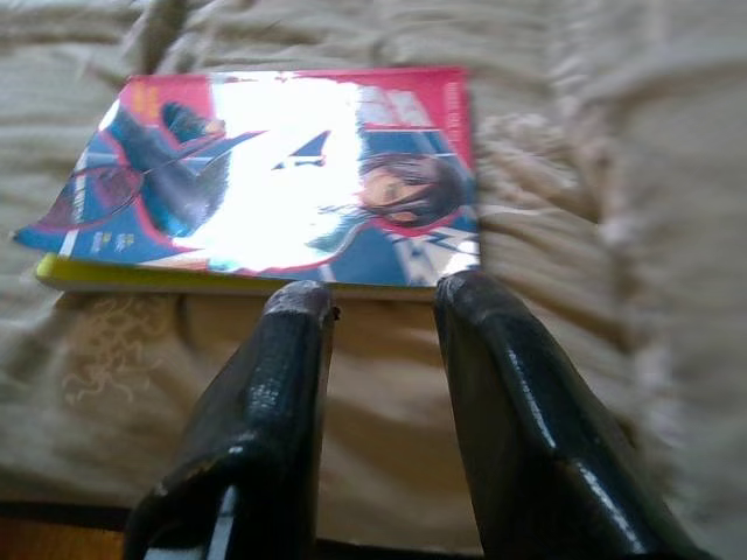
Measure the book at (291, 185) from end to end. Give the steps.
Actual size ≈ 21.2 cm
Edge pixels: (61, 191), (474, 181)
Apparent size = √((474 - 61)² + (191 - 181)²) = 413 px
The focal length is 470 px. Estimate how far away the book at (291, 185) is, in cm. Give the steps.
Depth = focal length × actual size / apparent size = 470 × 21.2 / 413 = 24.1 cm
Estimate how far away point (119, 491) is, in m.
0.220
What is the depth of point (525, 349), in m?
0.065
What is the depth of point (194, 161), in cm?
25.7
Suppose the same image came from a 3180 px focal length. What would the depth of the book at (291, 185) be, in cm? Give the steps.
Depth = focal length × actual size / apparent size = 3180 × 21.2 / 413 = 163.2 cm
